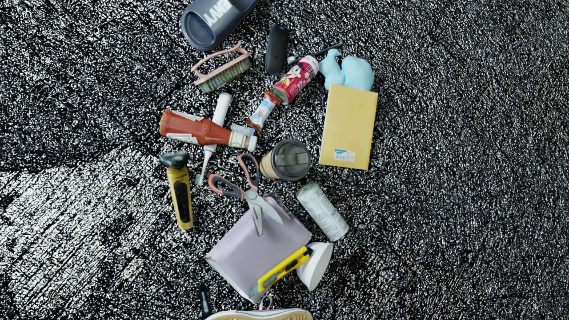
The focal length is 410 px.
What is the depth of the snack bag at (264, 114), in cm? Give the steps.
Edges: (274, 95), (251, 127)
Actual span parallel to the image plane ≈ 9.3 cm
Apparent span = √((274 − 251)² + (127 − 95)²) = 39 px
Depth = focal length × actual span / apparent span = 410 × 9.3 / 39 = 97.8 cm
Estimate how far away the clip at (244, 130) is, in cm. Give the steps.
Edges: (230, 127), (254, 132)
Actual span parallel to the image plane ≈ 5.7 cm
Apparent span = √((254 − 230)² + (132 − 127)²) = 25 px
Depth = focal length × actual span / apparent span = 410 × 5.7 / 25 = 93.5 cm
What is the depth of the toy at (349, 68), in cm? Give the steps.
Edges: (319, 71), (373, 71)
Actual span parallel to the image plane ≈ 14.2 cm
Apparent span = 373 − 319 = 54 px
Depth = focal length × actual span / apparent span = 410 × 14.2 / 54 = 107.8 cm
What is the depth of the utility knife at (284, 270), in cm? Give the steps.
Edges: (248, 294), (312, 249)
Actual span parallel to the image plane ≈ 16.3 cm
Apparent span = √((312 − 248)² + (294 − 249)²) = 78 px
Depth = focal length × actual span / apparent span = 410 × 16.3 / 78 = 85.7 cm
